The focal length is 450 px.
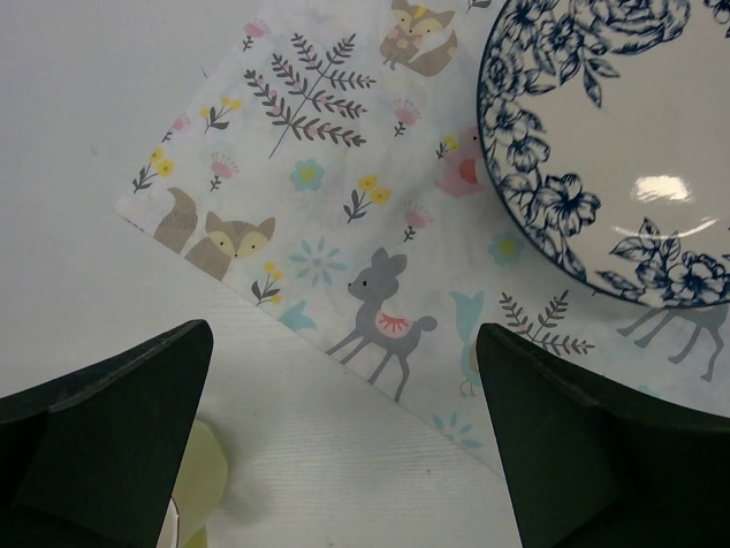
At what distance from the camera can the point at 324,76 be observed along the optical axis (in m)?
0.35

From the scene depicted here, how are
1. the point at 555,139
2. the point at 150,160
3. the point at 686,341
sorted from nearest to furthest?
the point at 555,139 < the point at 686,341 < the point at 150,160

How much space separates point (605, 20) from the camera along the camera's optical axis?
0.835ft

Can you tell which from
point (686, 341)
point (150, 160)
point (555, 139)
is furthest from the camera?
point (150, 160)

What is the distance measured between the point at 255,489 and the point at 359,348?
0.13 metres

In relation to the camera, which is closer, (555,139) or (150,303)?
(555,139)

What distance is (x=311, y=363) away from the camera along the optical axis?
332 mm

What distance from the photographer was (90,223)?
0.35 m

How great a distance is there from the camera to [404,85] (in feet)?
1.15

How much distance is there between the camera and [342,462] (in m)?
0.32

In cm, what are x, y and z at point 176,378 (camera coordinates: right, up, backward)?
(-5.2, -2.9, -12.2)

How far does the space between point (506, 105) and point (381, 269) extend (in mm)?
140

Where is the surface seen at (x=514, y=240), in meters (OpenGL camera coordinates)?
(0.110, 0.025, -0.332)

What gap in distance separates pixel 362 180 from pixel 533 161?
132 mm

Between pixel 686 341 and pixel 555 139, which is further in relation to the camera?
pixel 686 341

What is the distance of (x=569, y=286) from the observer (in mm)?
326

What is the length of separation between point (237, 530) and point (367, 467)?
0.11 metres

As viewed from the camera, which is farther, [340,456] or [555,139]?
[340,456]

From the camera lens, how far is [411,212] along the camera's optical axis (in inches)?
13.35

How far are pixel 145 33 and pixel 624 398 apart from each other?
0.42 metres

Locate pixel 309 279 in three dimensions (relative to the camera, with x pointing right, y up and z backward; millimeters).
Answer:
(-42, -4, -338)

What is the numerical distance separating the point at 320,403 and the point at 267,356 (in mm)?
52

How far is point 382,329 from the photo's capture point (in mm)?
332
